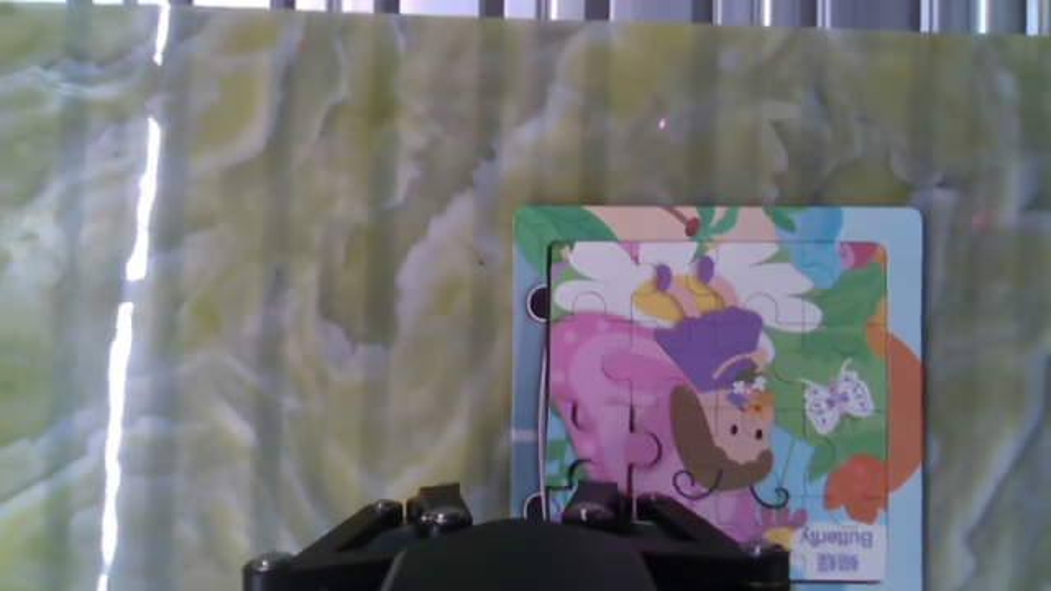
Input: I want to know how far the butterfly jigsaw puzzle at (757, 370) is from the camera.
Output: approximately 267 mm
